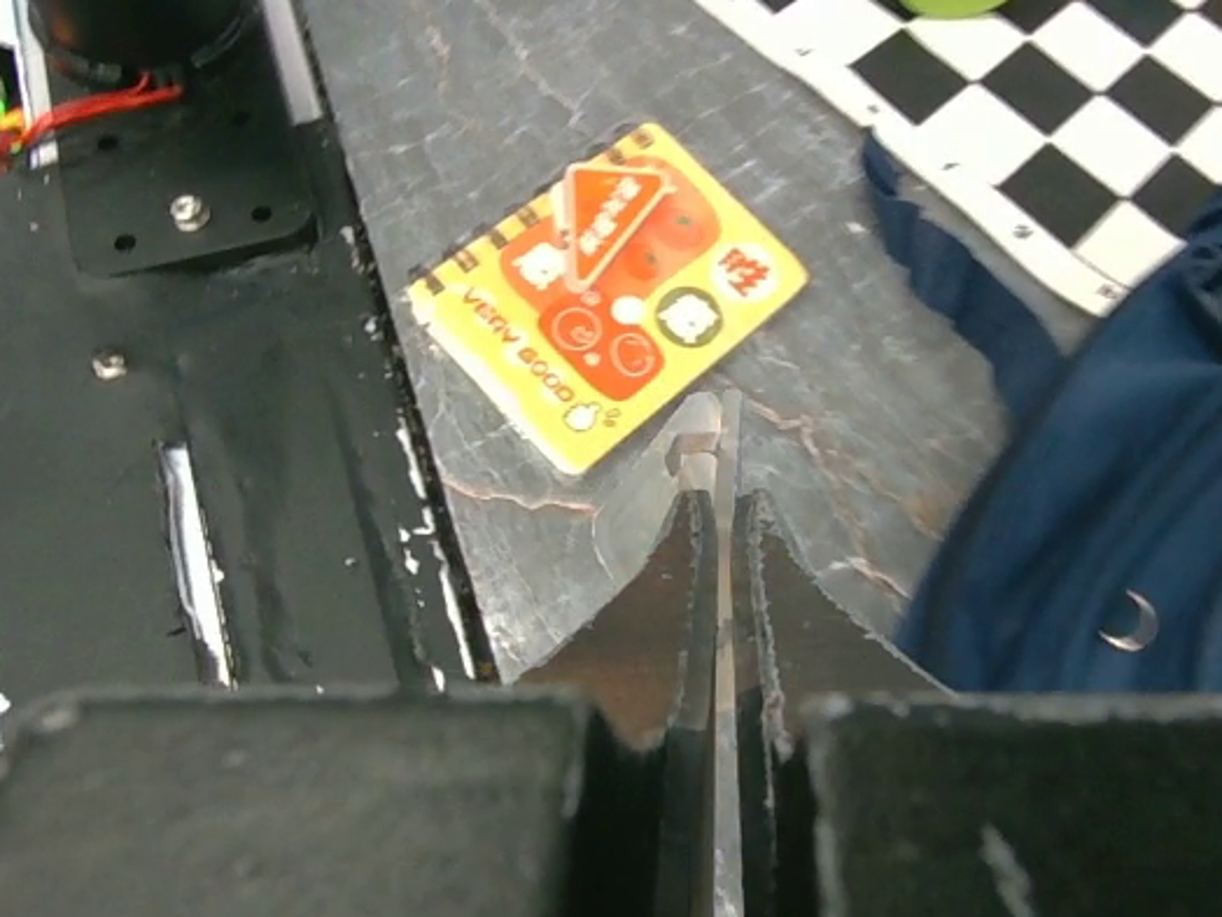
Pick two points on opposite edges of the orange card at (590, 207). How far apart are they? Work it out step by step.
Real size ≈ 2.8 cm
Edges: (562, 184), (629, 240)
Size in pixels = √((629 − 562)² + (240 − 184)²) = 87 px
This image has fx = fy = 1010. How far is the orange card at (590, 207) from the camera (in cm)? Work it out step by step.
Distance from the camera = focal length × real size / size in pixels = 1010 × 2.8 / 87 = 32.5 cm
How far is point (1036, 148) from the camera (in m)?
0.39
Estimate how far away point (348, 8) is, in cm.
37.1
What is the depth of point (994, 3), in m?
0.41
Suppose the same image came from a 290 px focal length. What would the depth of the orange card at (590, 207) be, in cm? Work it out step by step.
Distance from the camera = focal length × real size / size in pixels = 290 × 2.8 / 87 = 9.3 cm
